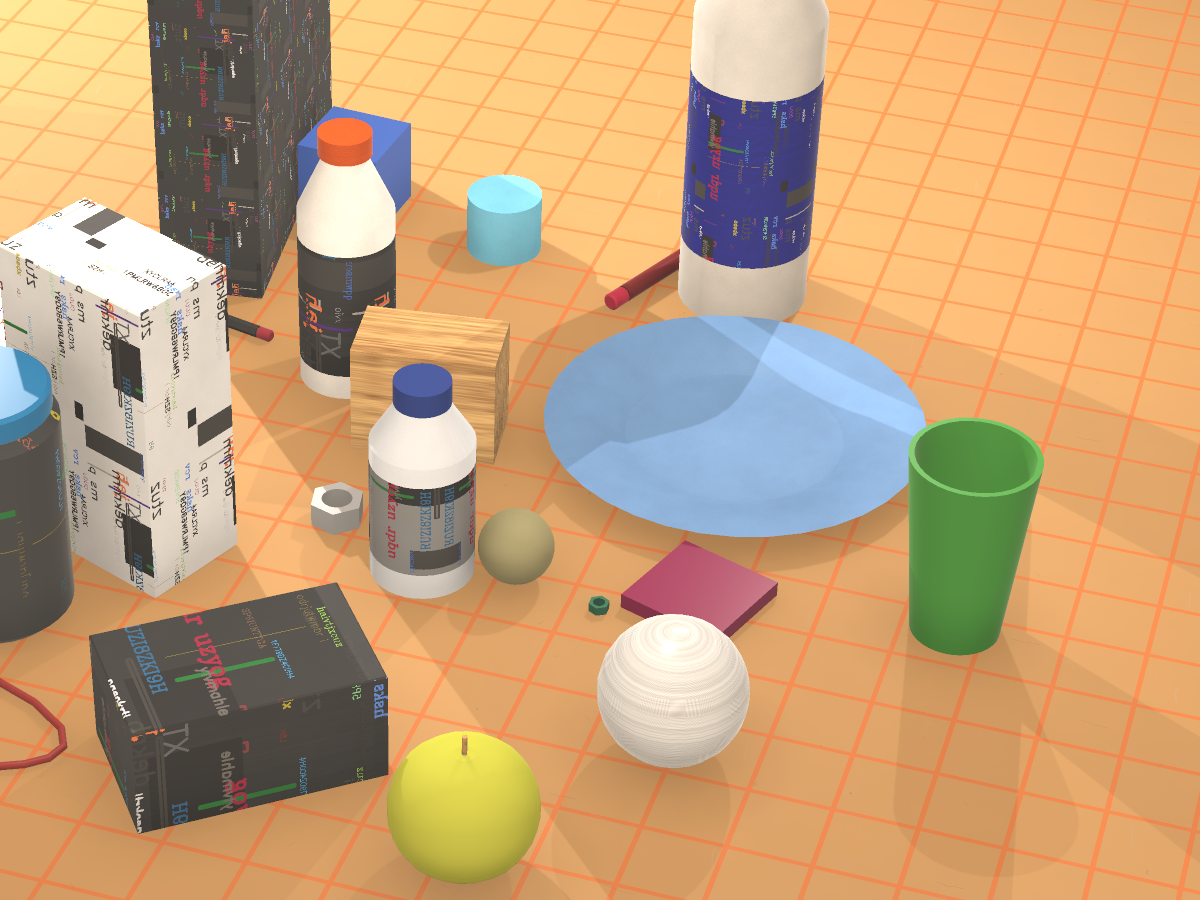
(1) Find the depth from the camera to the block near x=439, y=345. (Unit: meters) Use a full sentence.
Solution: The camera sees the block near x=439, y=345 at a depth of 1.69 meters.
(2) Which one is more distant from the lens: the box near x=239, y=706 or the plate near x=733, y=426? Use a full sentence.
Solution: As for the box near x=239, y=706 and the plate near x=733, y=426, the farther away is the plate.
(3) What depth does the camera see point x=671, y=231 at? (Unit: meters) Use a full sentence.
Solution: The estimated depth of point x=671, y=231 from the camera is 1.92 meters.
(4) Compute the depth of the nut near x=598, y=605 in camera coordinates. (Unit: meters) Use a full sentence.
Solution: The camera sees the nut near x=598, y=605 at a depth of 1.62 meters.
